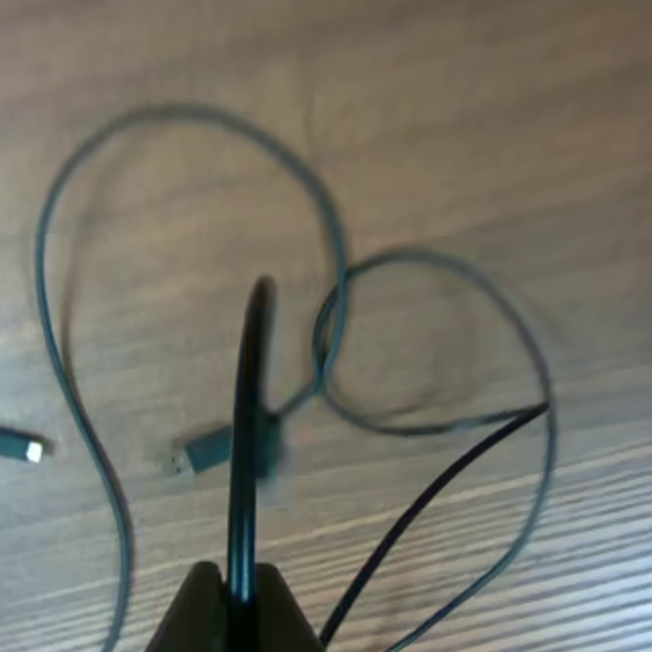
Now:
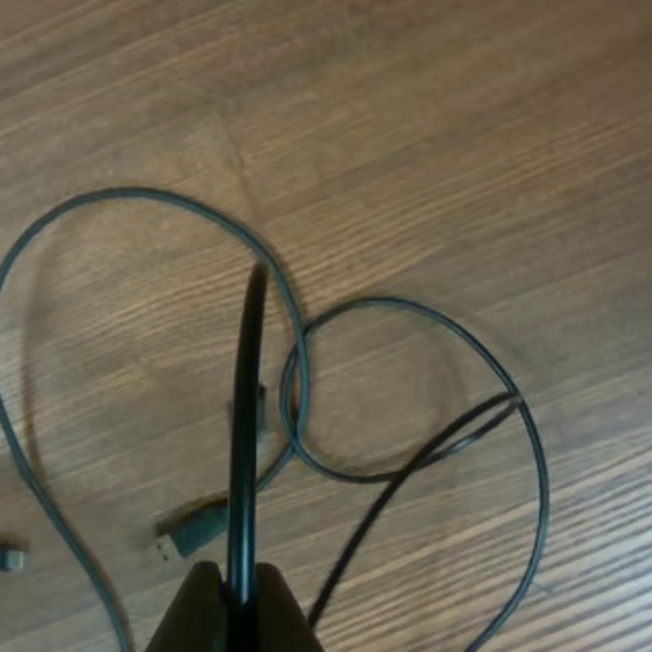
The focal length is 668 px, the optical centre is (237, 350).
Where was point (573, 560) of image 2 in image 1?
[564, 535]
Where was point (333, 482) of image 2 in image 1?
[349, 426]
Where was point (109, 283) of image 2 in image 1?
[165, 201]
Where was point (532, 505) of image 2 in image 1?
[535, 477]
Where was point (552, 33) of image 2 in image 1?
[634, 24]
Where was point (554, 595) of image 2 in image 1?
[541, 565]
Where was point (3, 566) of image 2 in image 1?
[21, 456]
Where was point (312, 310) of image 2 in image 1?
[357, 256]
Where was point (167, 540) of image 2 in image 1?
[182, 454]
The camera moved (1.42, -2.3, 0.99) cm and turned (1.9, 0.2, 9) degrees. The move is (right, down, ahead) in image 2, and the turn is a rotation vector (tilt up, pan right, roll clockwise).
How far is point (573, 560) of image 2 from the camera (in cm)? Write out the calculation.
Match in image 1: (564, 535)
Lens distortion: small
With the camera's turn undone = (564, 535) rotated by (-1.9, -0.2, -9) degrees = (591, 505)
Shift in y = 505 - 560 = -55 px
Pixels from centre = 505 - 350 = 155 px
Depth = (focal length × move down - pixels from centre × move ahead) / shift = (668 × (-2.3) - 155 × 0.99) / (-55) = (-1536.4 - 153.45) / (-55) = -1689.85 / (-55) = 30.7 cm
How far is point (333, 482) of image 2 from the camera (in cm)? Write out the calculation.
Match in image 1: (349, 426)
Lens distortion: small
With the camera's turn undone = (349, 426) rotated by (-1.9, -0.2, -9) degrees = (359, 430)
Shift in y = 430 - 482 = -52 px
Pixels from centre = 430 - 350 = 80 px
Depth = (focal length × move down - pixels from centre × move ahead) / shift = (668 × (-2.3) - 80 × 0.99) / (-52) = (-1536.4 - 79.2) / (-52) = -1615.6 / (-52) = 31.1 cm
